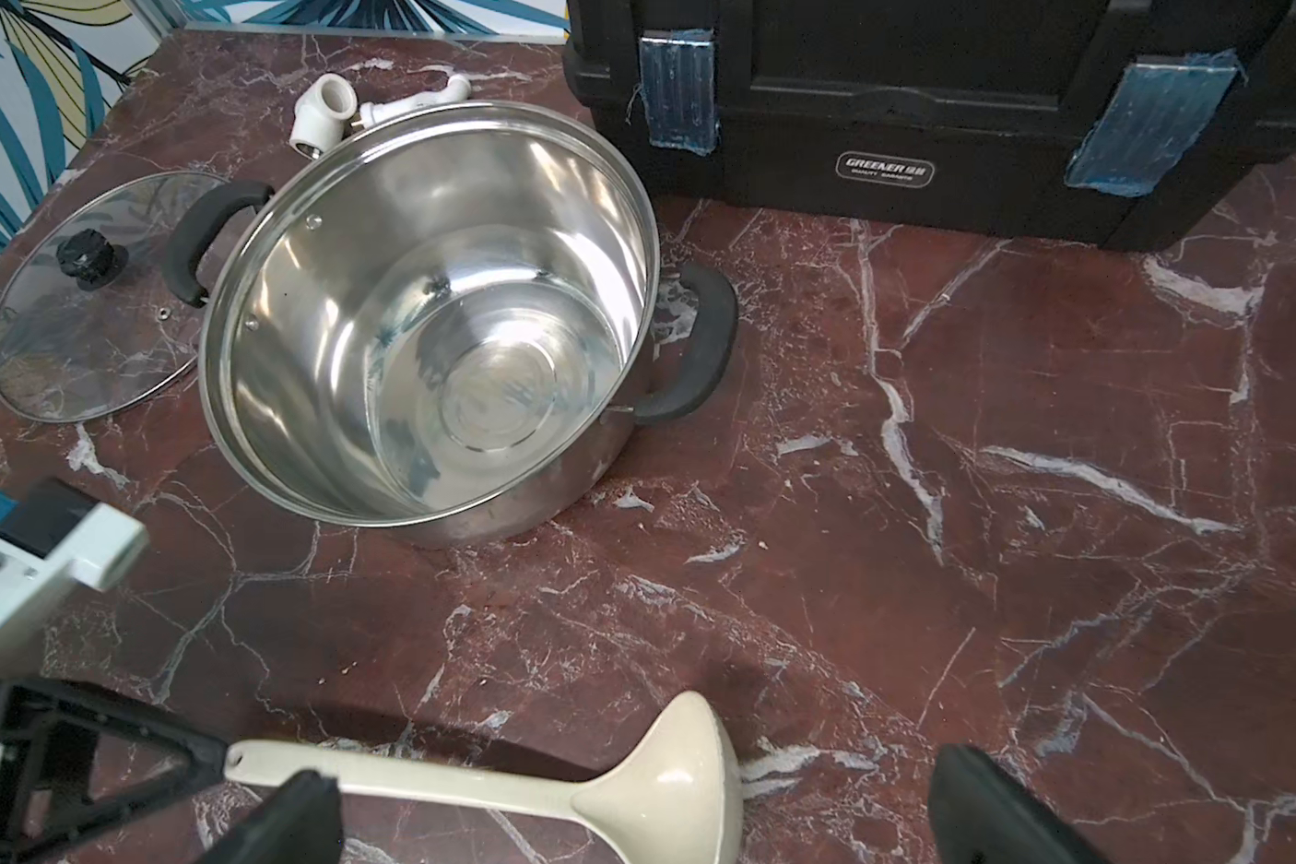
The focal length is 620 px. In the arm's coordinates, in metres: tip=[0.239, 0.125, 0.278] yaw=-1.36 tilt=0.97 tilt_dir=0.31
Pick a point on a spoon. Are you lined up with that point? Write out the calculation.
Spoon: pixel (662, 808)
Where the gripper would land if lowered vertically: (697, 783)
Offset right in the image ≈ -0.018 m
Offset up in the image ≈ -0.011 m
Image right, in the arm's axes = (cos(yaw), sin(yaw)) = (cos(-1.36), sin(-1.36)) = (0.209, -0.978)
Image up, in the arm's axes = (-sin(yaw), cos(yaw)) = (0.978, 0.209)
Move = offset right · image right + offset up · image up = -0.018 · (0.209, -0.978) + (-0.011) · (0.978, 0.209) = (-0.015, 0.015) m
Target = tip + move = (0.239, 0.125) + (-0.015, 0.015) = (0.224, 0.140) m
Length of the move = √((-0.015)² + 0.015²) = 0.021 m
Lined up (within 0.02 m)? 0.021 ≥ 0.02, so no
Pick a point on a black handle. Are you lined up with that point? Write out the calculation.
Black handle: pixel (201, 223)
Where the gripper would land if lowered vertically: (697, 783)
Offset right in the image ≈ -0.283 m
Offset up in the image ≈ 0.274 m
Image right, in the arm's axes = (cos(yaw), sin(yaw)) = (cos(-1.36), sin(-1.36)) = (0.209, -0.978)
Image up, in the arm's axes = (-sin(yaw), cos(yaw)) = (0.978, 0.209)
Move = offset right · image right + offset up · image up = -0.283 · (0.209, -0.978) + 0.274 · (0.978, 0.209) = (0.209, 0.334) m
Target = tip + move = (0.239, 0.125) + (0.209, 0.334) = (0.448, 0.459) m
Length of the move = √(0.209² + 0.334²) = 0.394 m
Lined up (within 0.02 m)? 0.394 ≥ 0.02, so no
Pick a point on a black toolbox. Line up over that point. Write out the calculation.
Black toolbox: pixel (926, 24)
Where the gripper would land if lowered vertically: (697, 783)
Offset right in the image ≈ 0.138 m
Offset up in the image ≈ 0.323 m
Image right, in the arm's axes = (cos(yaw), sin(yaw)) = (cos(-1.36), sin(-1.36)) = (0.209, -0.978)
Image up, in the arm's axes = (-sin(yaw), cos(yaw)) = (0.978, 0.209)
Move = offset right · image right + offset up · image up = 0.138 · (0.209, -0.978) + 0.323 · (0.978, 0.209) = (0.345, -0.067) m
Target = tip + move = (0.239, 0.125) + (0.345, -0.067) = (0.584, 0.058) m
Length of the move = √(0.345² + (-0.067)²) = 0.351 m
Already lined up (within 0.02 m)? 0.351 ≥ 0.02, so no
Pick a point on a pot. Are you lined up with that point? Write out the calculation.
Pot: pixel (422, 343)
Where the gripper would land if lowered vertically: (697, 783)
Offset right in the image ≈ -0.194 m
Offset up in the image ≈ 0.268 m
Image right, in the arm's axes = (cos(yaw), sin(yaw)) = (cos(-1.36), sin(-1.36)) = (0.209, -0.978)
Image up, in the arm's axes = (-sin(yaw), cos(yaw)) = (0.978, 0.209)
Move = offset right · image right + offset up · image up = -0.194 · (0.209, -0.978) + 0.268 · (0.978, 0.209) = (0.222, 0.246) m
Target = tip + move = (0.239, 0.125) + (0.222, 0.246) = (0.461, 0.371) m
Length of the move = √(0.222² + 0.246²) = 0.331 m
Lined up (within 0.02 m)? 0.331 ≥ 0.02, so no
